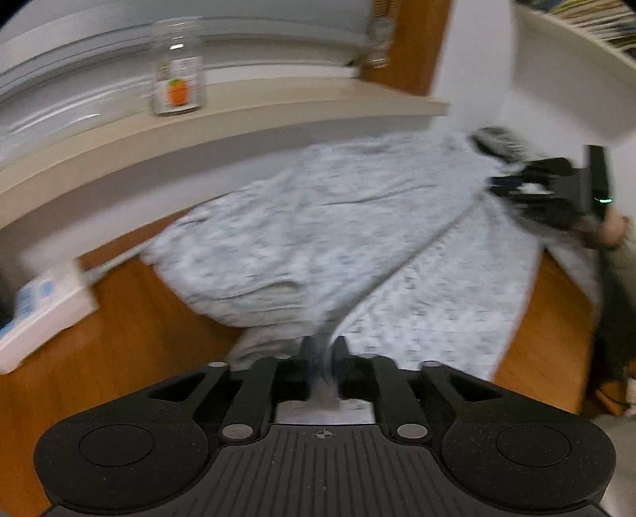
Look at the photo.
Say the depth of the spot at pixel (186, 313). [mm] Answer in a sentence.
In camera coordinates, the spot at pixel (186, 313) has a depth of 207 millimetres.
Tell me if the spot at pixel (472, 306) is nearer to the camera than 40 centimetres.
yes
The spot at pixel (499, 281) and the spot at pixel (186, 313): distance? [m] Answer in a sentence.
The Euclidean distance from the spot at pixel (499, 281) to the spot at pixel (186, 313) measures 0.292 metres.
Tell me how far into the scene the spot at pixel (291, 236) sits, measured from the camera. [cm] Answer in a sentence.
From the lens, the spot at pixel (291, 236) is about 25.0 centimetres away.
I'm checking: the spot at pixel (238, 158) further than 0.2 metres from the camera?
yes
